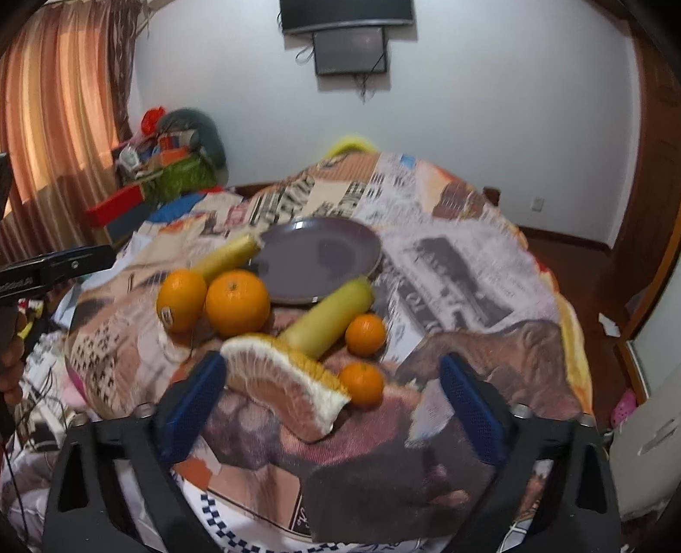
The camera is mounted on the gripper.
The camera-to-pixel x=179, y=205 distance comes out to 100 cm.
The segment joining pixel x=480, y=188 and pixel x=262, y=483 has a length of 175 cm.
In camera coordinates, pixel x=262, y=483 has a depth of 14 cm.
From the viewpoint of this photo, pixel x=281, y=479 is 14 cm away.
